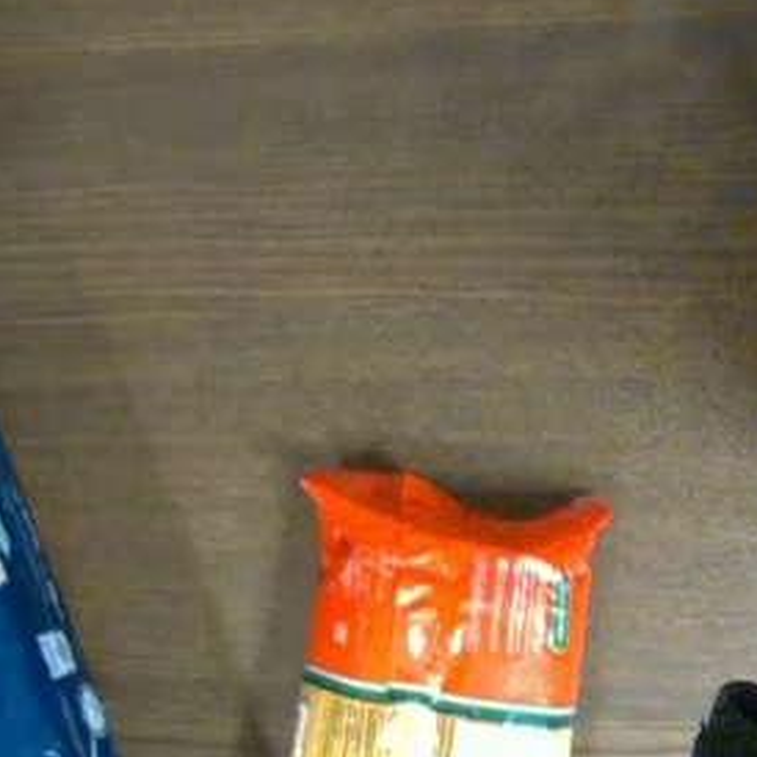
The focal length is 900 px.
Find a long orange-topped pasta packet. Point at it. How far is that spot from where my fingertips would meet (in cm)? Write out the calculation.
Where the fingertips would meet: at (252, 738), depth ≈ 9.5 cm
Long orange-topped pasta packet: at (446, 639), depth ≈ 26.7 cm
Forward = object depth − fingertip depth = 26.7 − 9.5 = 17.2 cm
Right of the fingertips ≈ 5.6 cm
Down from the fingertips ≈ 3.1 cm
Straight-line distance = √(forward² + right² + down²) = √(17.2² + 5.6² + 3.1²) = 18.4 cm
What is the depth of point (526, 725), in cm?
26.4
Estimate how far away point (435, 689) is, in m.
0.266
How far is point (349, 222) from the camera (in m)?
0.325
